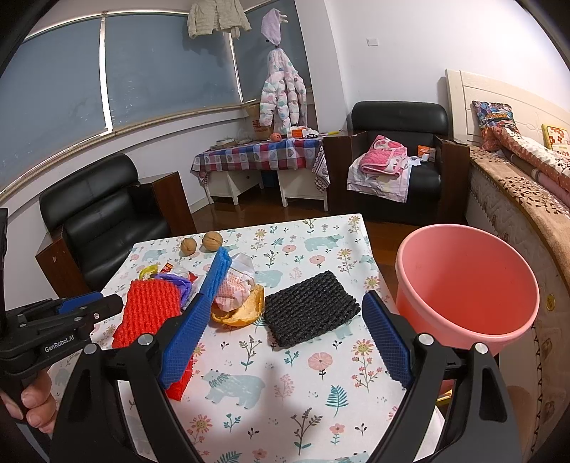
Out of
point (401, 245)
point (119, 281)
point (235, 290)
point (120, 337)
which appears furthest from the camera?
point (119, 281)

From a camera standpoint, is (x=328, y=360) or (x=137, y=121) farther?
(x=137, y=121)

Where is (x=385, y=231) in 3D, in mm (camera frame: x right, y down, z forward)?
(594, -20, 1213)

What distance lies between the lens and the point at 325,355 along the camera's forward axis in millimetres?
192

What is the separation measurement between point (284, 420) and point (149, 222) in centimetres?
119.2

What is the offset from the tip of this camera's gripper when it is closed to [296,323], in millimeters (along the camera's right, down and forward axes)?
(10, 57, 90)

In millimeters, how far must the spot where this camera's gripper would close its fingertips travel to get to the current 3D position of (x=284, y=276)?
185

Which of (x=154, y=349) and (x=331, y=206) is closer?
(x=154, y=349)

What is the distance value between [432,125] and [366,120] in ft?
1.769

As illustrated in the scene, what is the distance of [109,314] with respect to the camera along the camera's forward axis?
13.8 centimetres

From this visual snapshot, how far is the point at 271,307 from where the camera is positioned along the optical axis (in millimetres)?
248

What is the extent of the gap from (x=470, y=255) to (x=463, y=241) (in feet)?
0.094

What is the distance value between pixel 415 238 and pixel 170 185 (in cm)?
112.9

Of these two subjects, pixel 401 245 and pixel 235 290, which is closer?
pixel 235 290

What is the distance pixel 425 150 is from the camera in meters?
1.194

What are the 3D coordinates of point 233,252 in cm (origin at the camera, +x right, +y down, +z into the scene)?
(-9.4, 3.1, 38.4)

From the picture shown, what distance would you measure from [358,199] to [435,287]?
1.084m

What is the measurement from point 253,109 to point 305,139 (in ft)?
2.083

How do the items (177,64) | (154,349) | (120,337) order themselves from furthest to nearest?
1. (177,64)
2. (120,337)
3. (154,349)

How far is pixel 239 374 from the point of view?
0.607ft

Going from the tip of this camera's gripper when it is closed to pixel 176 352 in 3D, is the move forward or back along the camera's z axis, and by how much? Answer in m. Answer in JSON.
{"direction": "back", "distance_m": 0.059}

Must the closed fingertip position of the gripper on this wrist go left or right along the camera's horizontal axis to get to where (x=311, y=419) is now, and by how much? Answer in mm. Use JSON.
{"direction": "right", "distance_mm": 21}

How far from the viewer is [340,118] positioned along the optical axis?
5.557 ft

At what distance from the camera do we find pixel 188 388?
0.169m

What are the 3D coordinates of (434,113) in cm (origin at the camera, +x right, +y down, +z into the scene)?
(113.4, -92.9, 119.2)

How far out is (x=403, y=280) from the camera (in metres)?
0.207

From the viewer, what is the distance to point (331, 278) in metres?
0.268
